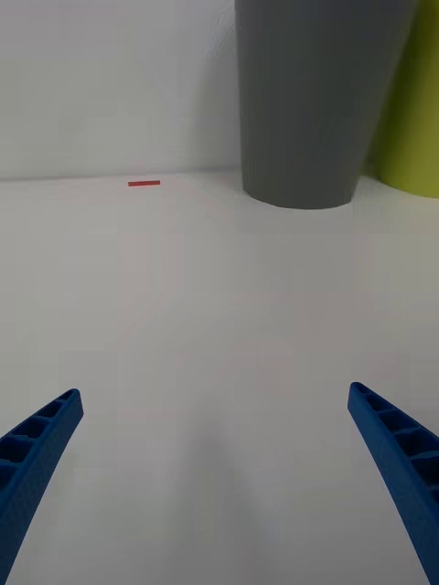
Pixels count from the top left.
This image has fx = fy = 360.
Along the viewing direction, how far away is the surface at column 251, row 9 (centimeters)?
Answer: 35 cm.
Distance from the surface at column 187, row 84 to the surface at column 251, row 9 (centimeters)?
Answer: 16 cm.
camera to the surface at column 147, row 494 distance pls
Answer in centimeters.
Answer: 16 cm.
